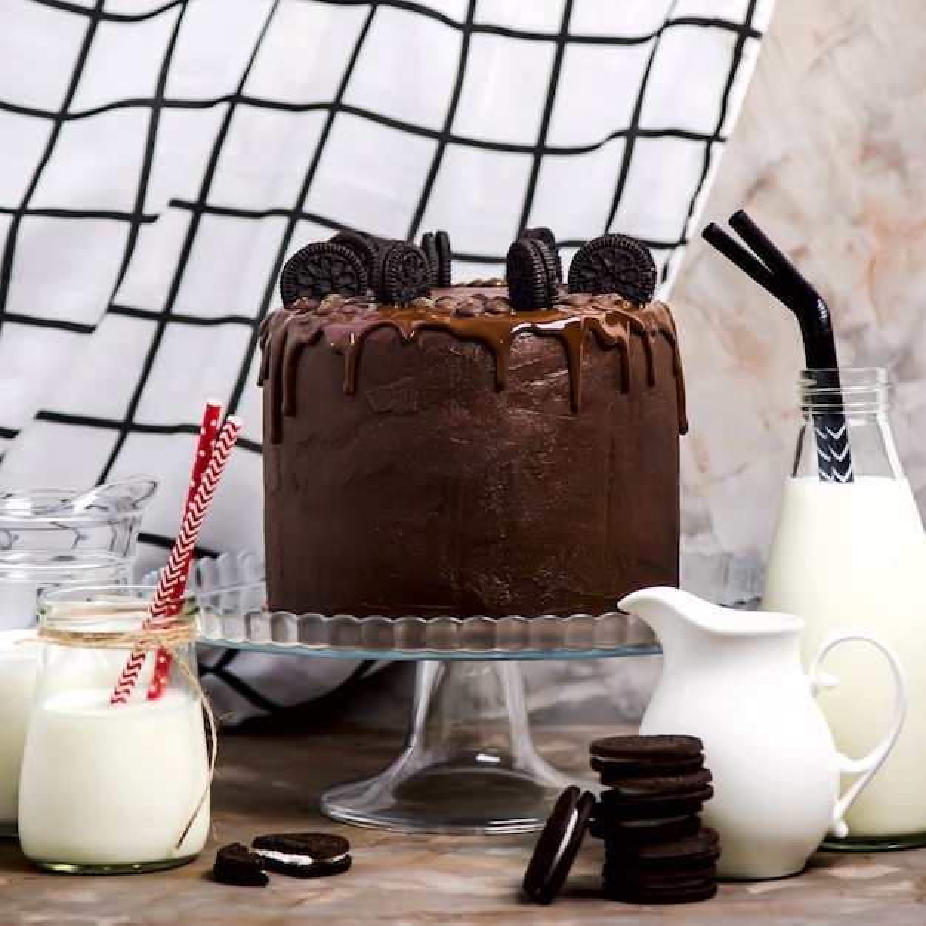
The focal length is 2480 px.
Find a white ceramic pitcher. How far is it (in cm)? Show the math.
Position in the image: (758, 727)
Opposite edges: (690, 593), (814, 848)
Size in pixels = sqrt((814 - 690)^2 + (848 - 593)^2) = 284 px
True size: about 12.1 cm
Depth = focal length * true size / size in pixels = 2480 * 12.1 / 284 = 105.7 cm
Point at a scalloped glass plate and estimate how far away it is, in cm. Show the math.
Position in the image: (440, 636)
Opposite edges: (200, 623), (755, 601)
Size in pixels = sqrt((755 - 200)^2 + (623 - 601)^2) = 555 px
True size: about 25.1 cm
Depth = focal length * true size / size in pixels = 2480 * 25.1 / 555 = 112.2 cm
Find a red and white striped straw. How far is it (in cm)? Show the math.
Position in the image: (181, 551)
Opposite edges: (119, 701), (237, 417)
Size in pixels = sqrt((237 - 119)^2 + (701 - 417)^2) = 308 px
True size: about 13.7 cm
Depth = focal length * true size / size in pixels = 2480 * 13.7 / 308 = 110.3 cm
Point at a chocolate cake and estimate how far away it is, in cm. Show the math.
Position in the image: (468, 431)
Opposite edges: (264, 443), (684, 419)
Size in pixels = sqrt((684 - 264)^2 + (443 - 419)^2) = 421 px
True size: about 19.5 cm
Depth = focal length * true size / size in pixels = 2480 * 19.5 / 421 = 114.9 cm
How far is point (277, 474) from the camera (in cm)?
120.6
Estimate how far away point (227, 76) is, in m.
1.422
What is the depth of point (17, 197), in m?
1.419
